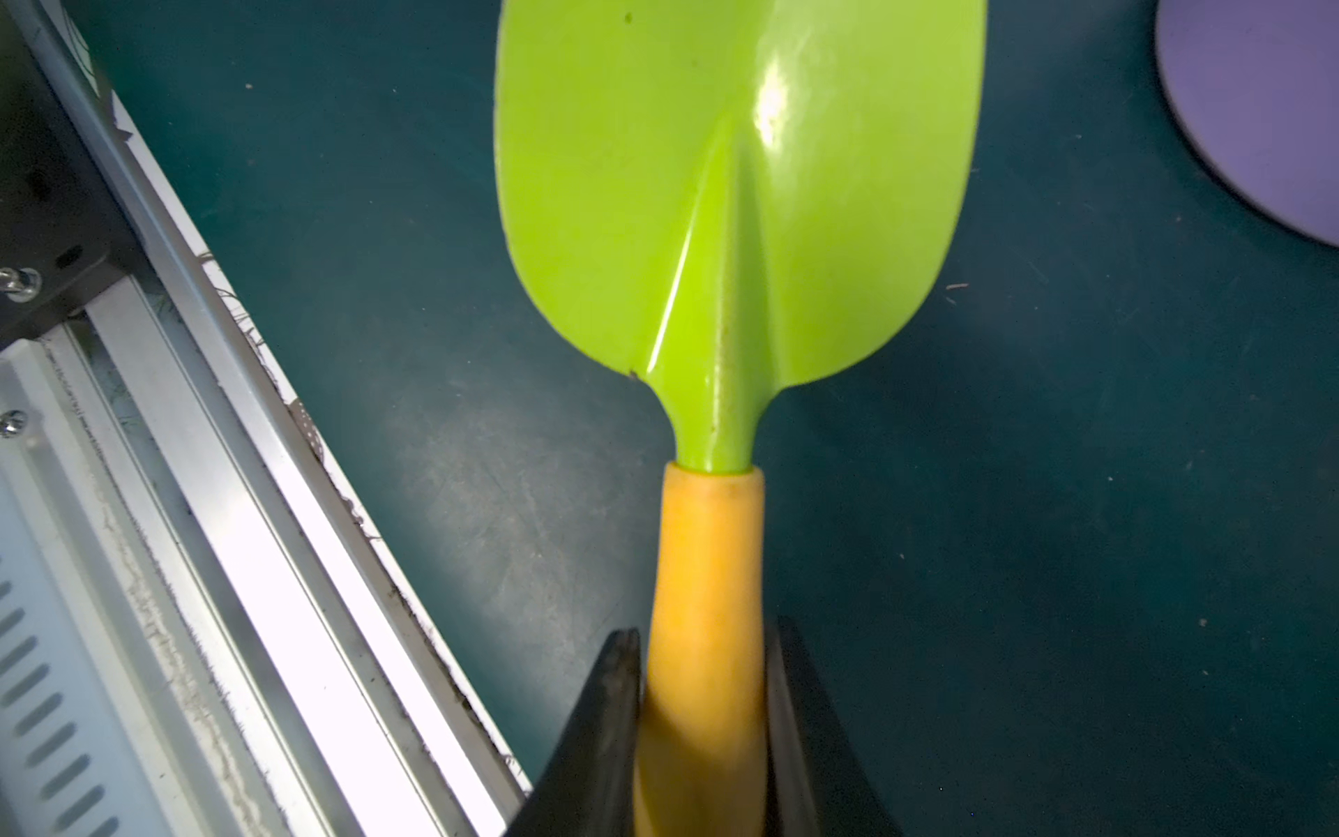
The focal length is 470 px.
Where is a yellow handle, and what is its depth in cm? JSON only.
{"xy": [699, 777], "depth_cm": 7.0}
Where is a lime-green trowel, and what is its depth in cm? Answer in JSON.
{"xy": [736, 149], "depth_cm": 8.1}
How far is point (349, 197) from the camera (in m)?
0.19
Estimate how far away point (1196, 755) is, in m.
0.15
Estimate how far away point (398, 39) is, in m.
0.21
